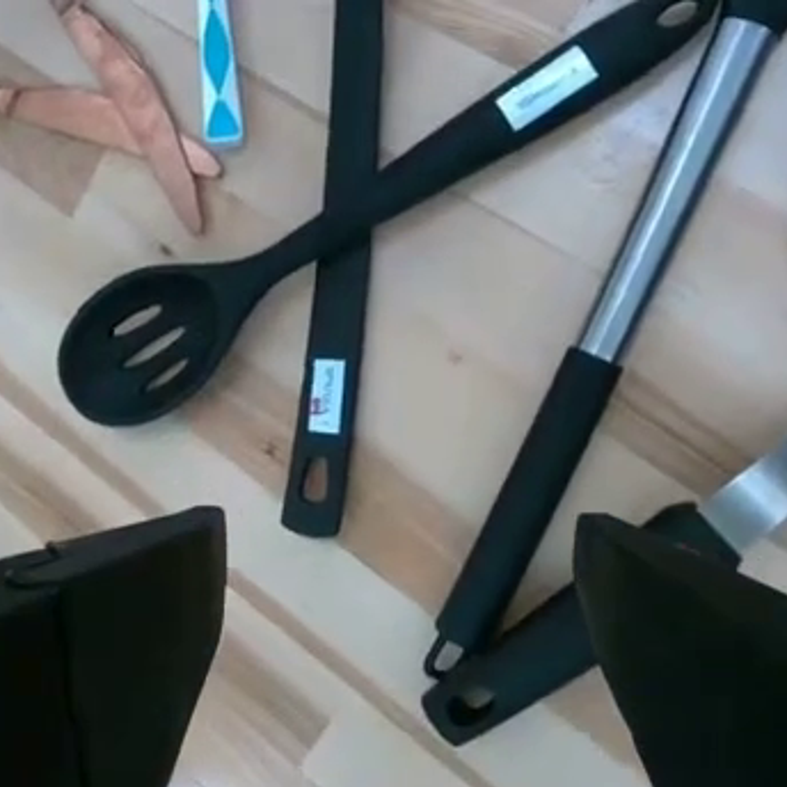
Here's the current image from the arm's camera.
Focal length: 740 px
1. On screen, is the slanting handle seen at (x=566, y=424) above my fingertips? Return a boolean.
true
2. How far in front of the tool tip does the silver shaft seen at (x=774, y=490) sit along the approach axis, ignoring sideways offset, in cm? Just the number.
10.1
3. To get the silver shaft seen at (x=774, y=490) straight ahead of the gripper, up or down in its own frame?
down
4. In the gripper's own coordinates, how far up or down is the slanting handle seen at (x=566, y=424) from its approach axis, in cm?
3.2 down
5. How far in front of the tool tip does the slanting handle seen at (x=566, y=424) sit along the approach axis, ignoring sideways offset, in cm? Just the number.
13.1
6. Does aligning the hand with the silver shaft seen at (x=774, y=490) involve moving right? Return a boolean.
true
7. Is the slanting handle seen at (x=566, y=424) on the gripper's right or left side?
right
